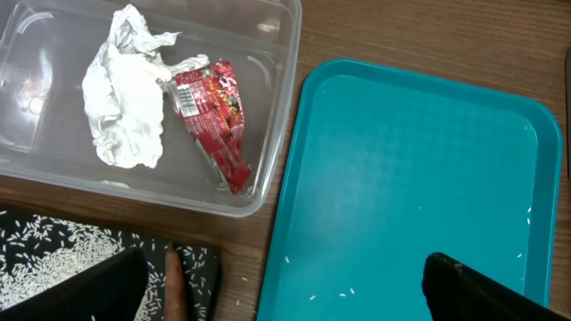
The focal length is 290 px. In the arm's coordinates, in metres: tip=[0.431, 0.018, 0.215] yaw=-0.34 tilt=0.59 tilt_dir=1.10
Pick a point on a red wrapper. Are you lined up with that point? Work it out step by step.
Red wrapper: pixel (202, 87)
Going straight down, the gripper lands at: (268, 218)
Error right in the image ≈ -0.069 m
Error up in the image ≈ 0.132 m
Image right, in the arm's axes = (cos(yaw), sin(yaw)) = (cos(-0.34), sin(-0.34)) = (0.943, -0.333)
Image up, in the arm's axes = (-sin(yaw), cos(yaw)) = (0.333, 0.943)
Move = error right · image right + error up · image up = -0.069 · (0.943, -0.333) + 0.132 · (0.333, 0.943) = (-0.021, 0.147) m
Target = tip + move = (0.431, 0.018) + (-0.021, 0.147) = (0.410, 0.165) m
Length of the move = √((-0.021)² + 0.147²) = 0.148 m
Lined up (within 0.02 m)? 0.148 ≥ 0.02, so no
